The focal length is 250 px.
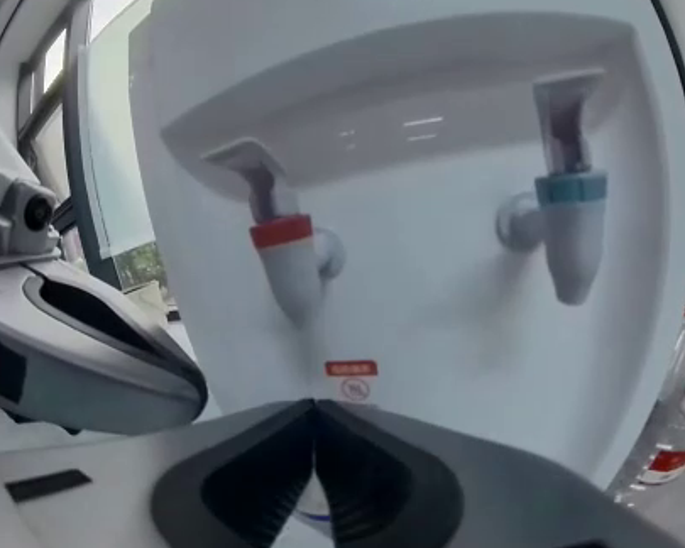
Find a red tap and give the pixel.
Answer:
(284, 247)

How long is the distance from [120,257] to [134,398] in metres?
1.448

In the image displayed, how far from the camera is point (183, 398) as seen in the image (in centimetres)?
8.3

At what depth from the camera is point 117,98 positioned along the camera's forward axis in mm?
779

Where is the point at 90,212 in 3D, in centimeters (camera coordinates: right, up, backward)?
(-123.7, 31.0, -90.1)

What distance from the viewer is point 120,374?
0.067 metres

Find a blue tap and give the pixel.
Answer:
(570,220)

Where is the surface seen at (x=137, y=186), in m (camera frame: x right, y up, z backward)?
(-0.890, 0.387, -0.884)

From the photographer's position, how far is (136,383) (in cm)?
6.9

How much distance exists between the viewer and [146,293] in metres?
0.784

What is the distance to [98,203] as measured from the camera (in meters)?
0.938

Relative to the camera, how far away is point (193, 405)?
0.086m

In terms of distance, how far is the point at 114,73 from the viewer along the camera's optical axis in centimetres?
74.4
